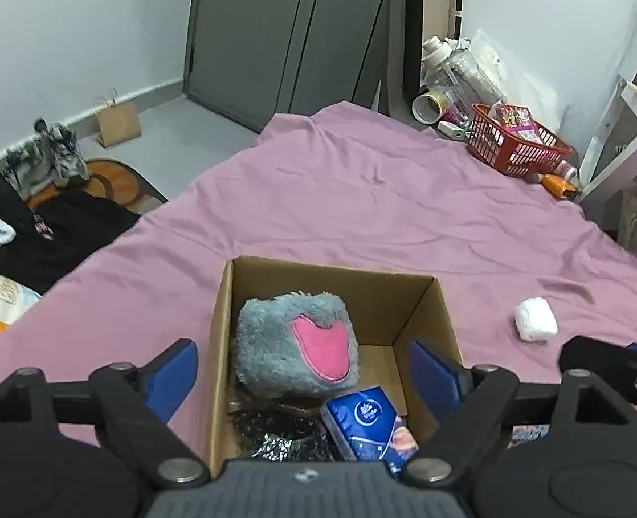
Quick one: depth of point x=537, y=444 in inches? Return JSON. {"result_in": 2.5}
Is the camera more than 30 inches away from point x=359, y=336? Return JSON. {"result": false}
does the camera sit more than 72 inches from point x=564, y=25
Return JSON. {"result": false}
